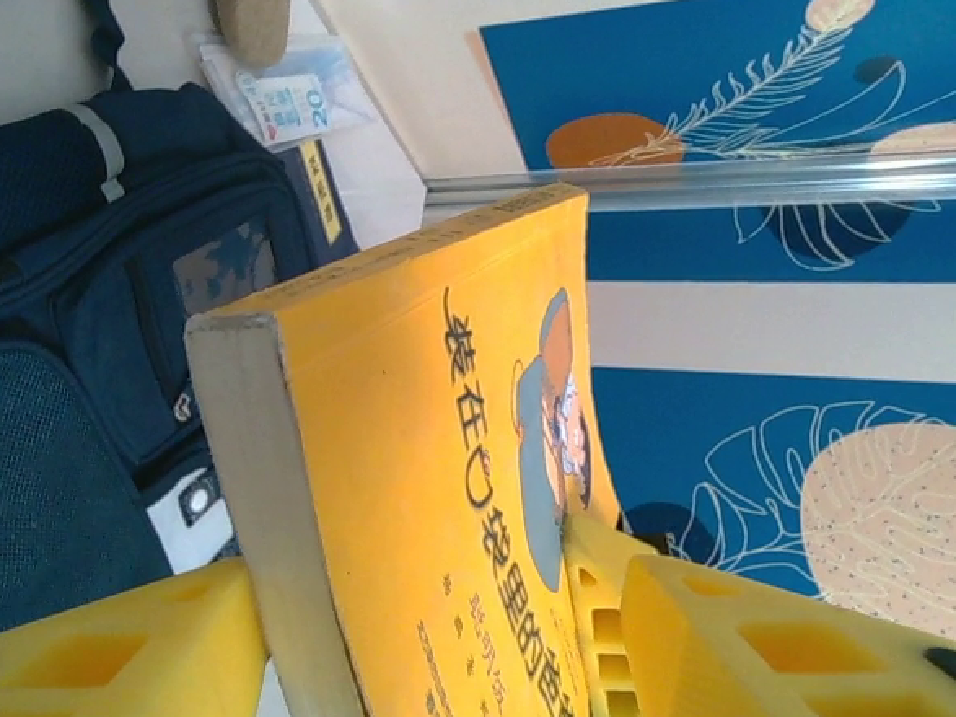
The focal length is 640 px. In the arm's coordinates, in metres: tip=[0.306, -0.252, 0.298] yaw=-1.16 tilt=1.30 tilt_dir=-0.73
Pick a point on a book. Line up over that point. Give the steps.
Book: pixel (403, 448)
Spot straight below the gripper: (412, 580)
Error right in the image ≈ 0.001 m
Error up in the image ≈ 0.019 m
Image right, in the arm's axes = (cos(yaw), sin(yaw)) = (cos(-1.16), sin(-1.16)) = (0.399, -0.917)
Image up, in the arm's axes = (-sin(yaw), cos(yaw)) = (0.917, 0.399)
Move = error right * image right + error up * image up = 0.001 * (0.399, -0.917) + 0.019 * (0.917, 0.399) = (0.018, 0.007) m
Target = tip + move = (0.306, -0.252) + (0.018, 0.007) = (0.324, -0.245) m
Length of the move = sqrt(0.018^2 + 0.007^2) = 0.019 m
Lined up before moving (within 0.02 m)? 0.019 < 0.02, so yes
